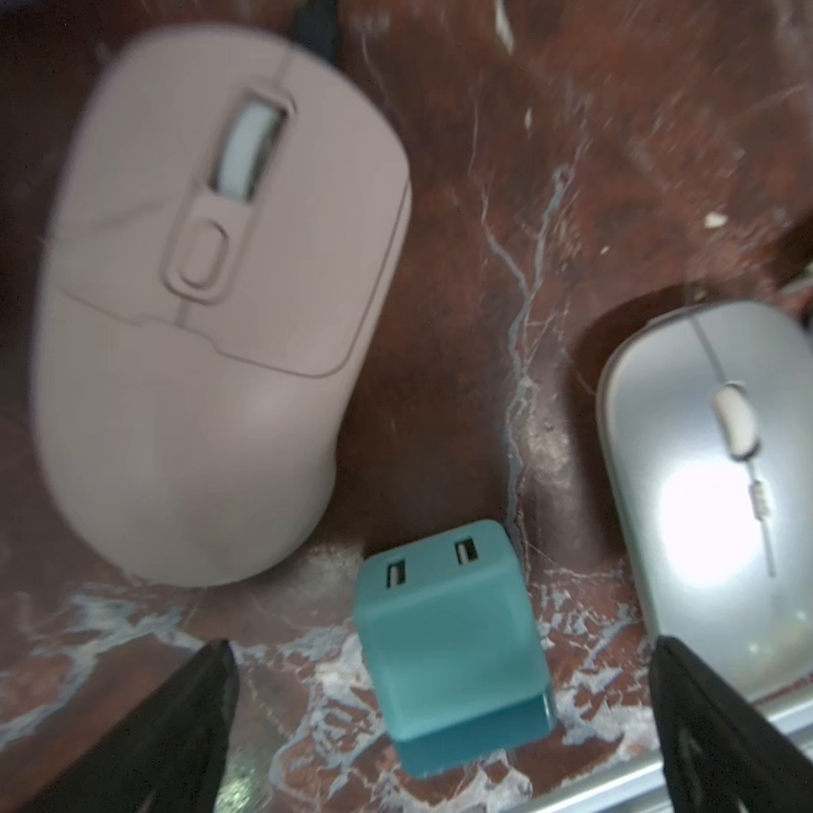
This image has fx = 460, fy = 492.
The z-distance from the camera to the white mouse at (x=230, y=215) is 3.0 inches.
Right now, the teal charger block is 0.4 inches from the gripper tips.
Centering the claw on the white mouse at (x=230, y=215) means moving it 1.4 inches left and 3.2 inches up.
